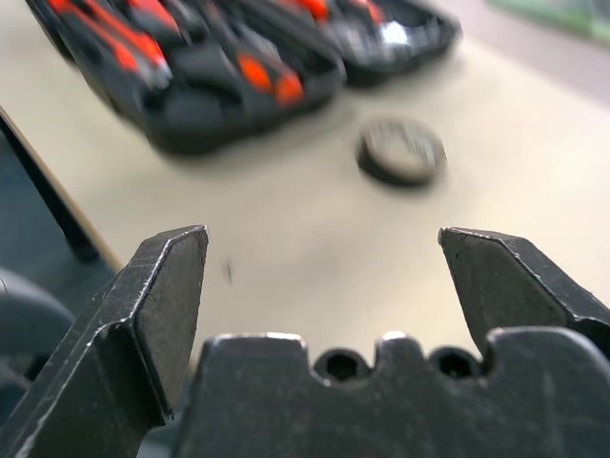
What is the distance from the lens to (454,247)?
97 mm

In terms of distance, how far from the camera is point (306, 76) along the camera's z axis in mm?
265

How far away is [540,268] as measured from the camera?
69 mm

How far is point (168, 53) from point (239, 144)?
0.092 metres

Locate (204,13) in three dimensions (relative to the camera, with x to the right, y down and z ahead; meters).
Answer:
(-0.075, -0.168, 0.297)

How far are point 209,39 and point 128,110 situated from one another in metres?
0.095

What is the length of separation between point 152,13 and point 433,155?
232 mm

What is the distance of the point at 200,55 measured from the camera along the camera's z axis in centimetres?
25.3

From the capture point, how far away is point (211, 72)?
242 mm

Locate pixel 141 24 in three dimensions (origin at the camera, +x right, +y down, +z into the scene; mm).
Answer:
(-115, -146, 272)

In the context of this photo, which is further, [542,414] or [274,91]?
[274,91]

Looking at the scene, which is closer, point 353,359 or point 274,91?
point 353,359

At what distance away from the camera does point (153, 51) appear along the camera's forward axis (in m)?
0.250

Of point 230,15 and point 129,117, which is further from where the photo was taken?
point 230,15

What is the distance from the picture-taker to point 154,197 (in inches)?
7.56

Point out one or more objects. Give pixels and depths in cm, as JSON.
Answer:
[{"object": "tape roll", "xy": [400, 152], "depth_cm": 23.2}]

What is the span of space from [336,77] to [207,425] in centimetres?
25.6

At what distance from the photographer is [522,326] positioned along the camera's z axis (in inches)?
2.72
